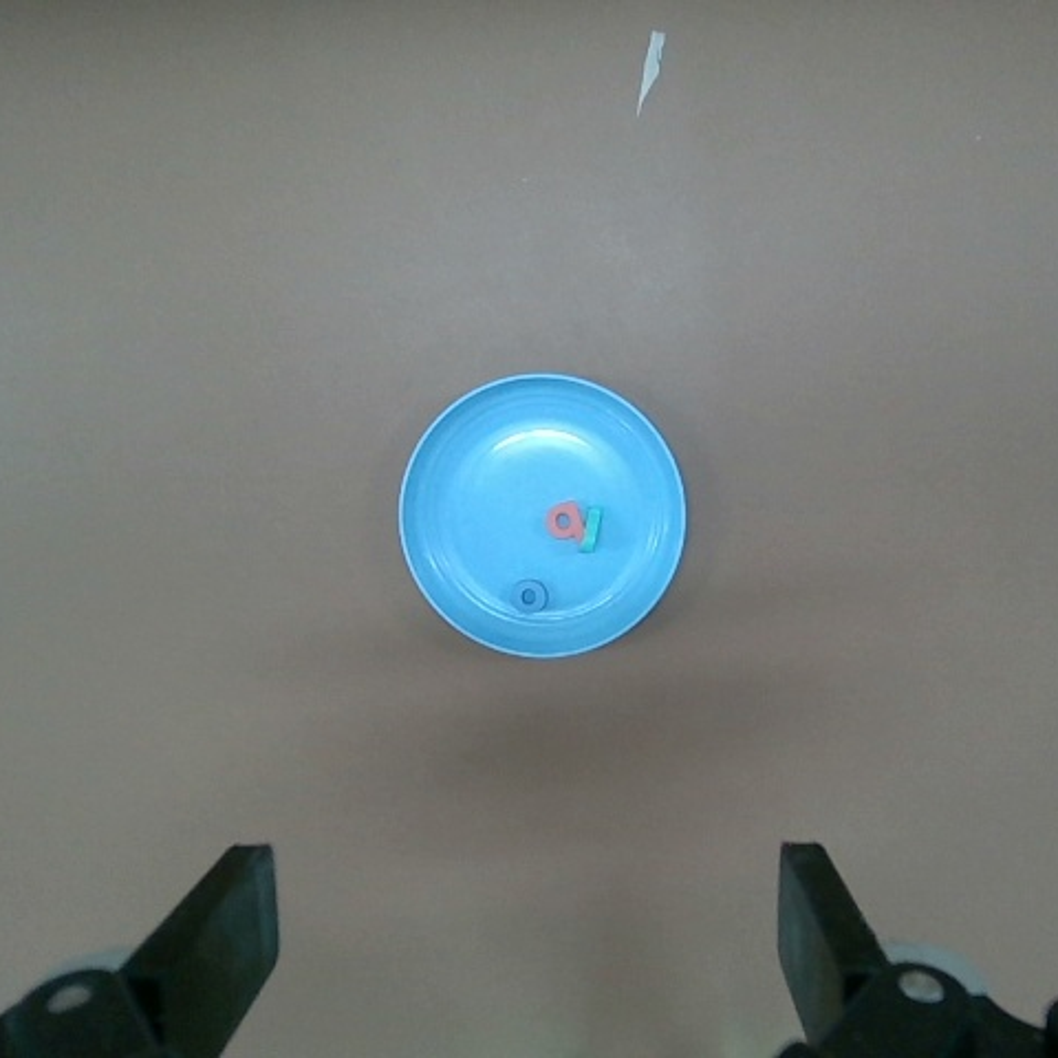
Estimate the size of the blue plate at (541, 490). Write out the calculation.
Actual size ≈ 19.7 cm
Edges: (400, 515), (684, 515)
Apparent size = 684 − 400 = 284 px
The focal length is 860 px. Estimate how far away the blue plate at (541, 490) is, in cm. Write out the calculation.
Distance from the camera = focal length × actual size / apparent size = 860 × 19.7 / 284 = 59.7 cm
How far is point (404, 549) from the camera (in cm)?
61.8
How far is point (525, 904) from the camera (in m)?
0.660
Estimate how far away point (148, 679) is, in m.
0.632
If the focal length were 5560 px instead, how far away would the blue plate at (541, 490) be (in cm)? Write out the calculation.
Distance from the camera = focal length × actual size / apparent size = 5560 × 19.7 / 284 = 385.7 cm
